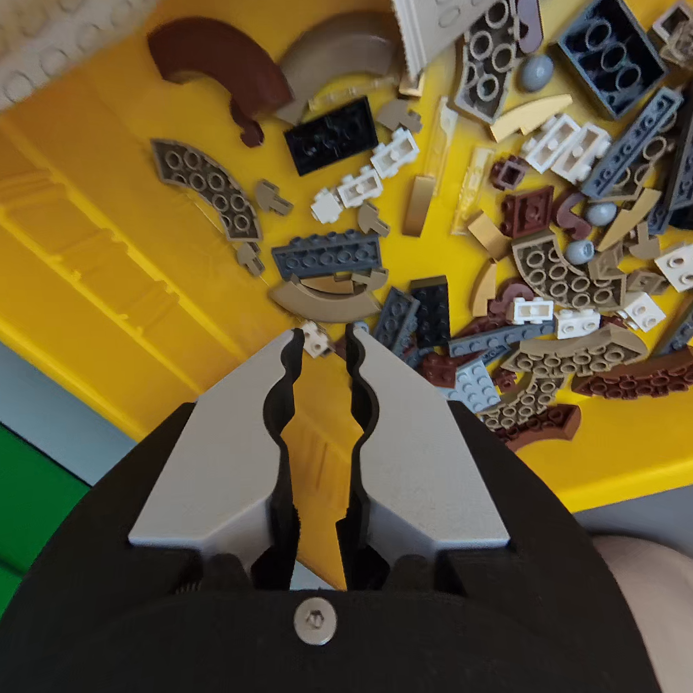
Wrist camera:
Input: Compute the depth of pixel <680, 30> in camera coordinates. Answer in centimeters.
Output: 11.7 cm
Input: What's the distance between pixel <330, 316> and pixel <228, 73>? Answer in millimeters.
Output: 99 mm
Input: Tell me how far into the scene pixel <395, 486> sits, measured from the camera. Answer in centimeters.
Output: 7.3 cm
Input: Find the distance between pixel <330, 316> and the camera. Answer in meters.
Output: 0.179 m
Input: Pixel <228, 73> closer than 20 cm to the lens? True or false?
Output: True
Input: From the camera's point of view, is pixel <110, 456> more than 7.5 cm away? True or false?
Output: True
